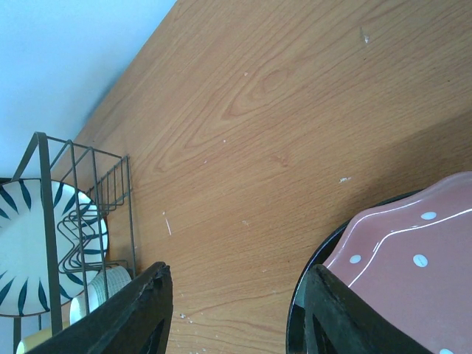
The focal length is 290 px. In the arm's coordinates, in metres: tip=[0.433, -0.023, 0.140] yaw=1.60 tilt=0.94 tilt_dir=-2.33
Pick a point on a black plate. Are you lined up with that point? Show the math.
Black plate: at (296, 322)
Going straight down, the gripper lands at: (351, 249)
Offset right in the picture ≈ -0.049 m
Offset up in the picture ≈ -0.055 m
Picture right, in the arm's axes = (cos(yaw), sin(yaw)) = (cos(1.60), sin(1.60)) = (-0.029, 1.000)
Picture up, in the arm's axes = (-sin(yaw), cos(yaw)) = (-1.000, -0.029)
Move = offset right × picture right + offset up × picture up = -0.049 × (-0.029, 1.000) + (-0.055) × (-1.000, -0.029) = (0.056, -0.047) m
Goal = tip + move = (0.433, -0.023) + (0.056, -0.047) = (0.489, -0.070) m
Length of the move = √(0.056² + (-0.047)²) = 0.073 m
Lined up (within 0.02 m)? 0.073 ≥ 0.02, so no
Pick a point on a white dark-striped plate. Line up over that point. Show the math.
White dark-striped plate: at (23, 265)
Going straight down, the gripper lands at: (351, 249)
Offset right in the picture ≈ -0.444 m
Offset up in the picture ≈ -0.053 m
Picture right, in the arm's axes = (cos(yaw), sin(yaw)) = (cos(1.60), sin(1.60)) = (-0.029, 1.000)
Picture up, in the arm's axes = (-sin(yaw), cos(yaw)) = (-1.000, -0.029)
Move = offset right × picture right + offset up × picture up = -0.444 × (-0.029, 1.000) + (-0.053) × (-1.000, -0.029) = (0.066, -0.442) m
Goal = tip + move = (0.433, -0.023) + (0.066, -0.442) = (0.499, -0.465) m
Length of the move = √(0.066² + (-0.442)²) = 0.447 m
Lined up before moving (within 0.02 m)? 0.447 ≥ 0.02, so no
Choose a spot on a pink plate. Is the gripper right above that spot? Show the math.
Pink plate: at (400, 254)
Going straight down, the gripper lands at: (351, 249)
Offset right in the picture ≈ 0.021 m
Offset up in the picture ≈ -0.002 m
Picture right, in the arm's axes = (cos(yaw), sin(yaw)) = (cos(1.60), sin(1.60)) = (-0.029, 1.000)
Picture up, in the arm's axes = (-sin(yaw), cos(yaw)) = (-1.000, -0.029)
Move = offset right × picture right + offset up × picture up = 0.021 × (-0.029, 1.000) + (-0.002) × (-1.000, -0.029) = (0.001, 0.021) m
Goal = tip + move = (0.433, -0.023) + (0.001, 0.021) = (0.434, -0.002) m
Length of the move = √(0.001² + 0.021²) = 0.021 m
Lined up (within 0.02 m)? 0.021 ≥ 0.02, so no
